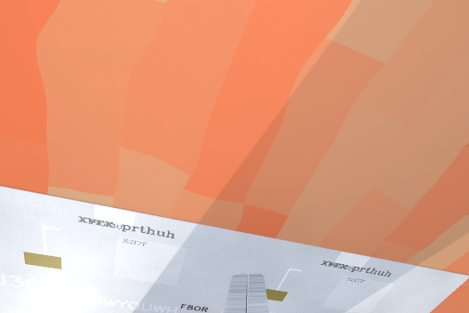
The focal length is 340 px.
How far in front of the tool tip does point [238, 267] sit along the tool axis, ignoring sideways offset? (Unit: mm) Reply in plain English.
=> Measured along the approach axis, the fingertips are short of point [238, 267] by 7 millimeters.
How far do I need to slide sideways to line up with point [238, 267]? (Unit: mm) Reply in plain English.
=> Measured sideways from the fingers, the position of point [238, 267] is 4 millimeters left.
